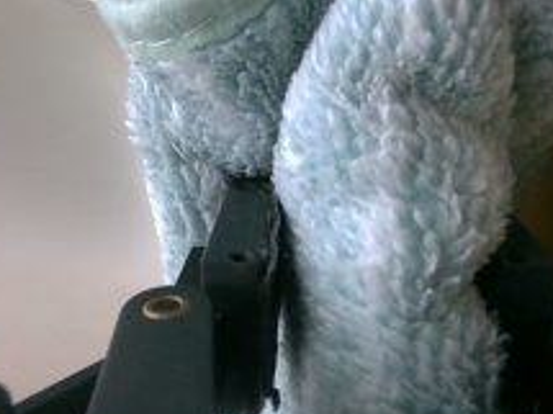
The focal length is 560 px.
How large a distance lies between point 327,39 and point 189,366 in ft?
0.137

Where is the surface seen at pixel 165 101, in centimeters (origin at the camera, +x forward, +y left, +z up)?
(8.7, 1.7, 1.6)

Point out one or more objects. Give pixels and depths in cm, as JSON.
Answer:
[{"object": "towel", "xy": [402, 153], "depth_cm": 6.5}]

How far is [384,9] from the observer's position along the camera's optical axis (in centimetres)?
6.5

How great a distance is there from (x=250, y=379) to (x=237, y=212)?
24 mm

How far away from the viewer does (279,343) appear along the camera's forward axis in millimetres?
82

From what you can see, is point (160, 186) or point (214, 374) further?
point (160, 186)

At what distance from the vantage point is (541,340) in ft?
0.239

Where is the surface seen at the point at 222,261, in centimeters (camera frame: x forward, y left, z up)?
(7.4, 0.7, -0.7)

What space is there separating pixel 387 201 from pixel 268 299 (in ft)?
0.066

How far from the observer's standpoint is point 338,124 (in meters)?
0.068

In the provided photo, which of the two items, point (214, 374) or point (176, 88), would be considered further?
point (176, 88)

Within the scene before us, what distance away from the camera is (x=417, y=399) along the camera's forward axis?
2.64 inches

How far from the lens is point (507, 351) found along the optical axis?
73mm

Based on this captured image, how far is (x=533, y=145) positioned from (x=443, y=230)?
0.090ft

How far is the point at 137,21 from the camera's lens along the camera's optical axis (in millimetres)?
79

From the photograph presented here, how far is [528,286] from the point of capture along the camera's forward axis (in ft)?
0.237
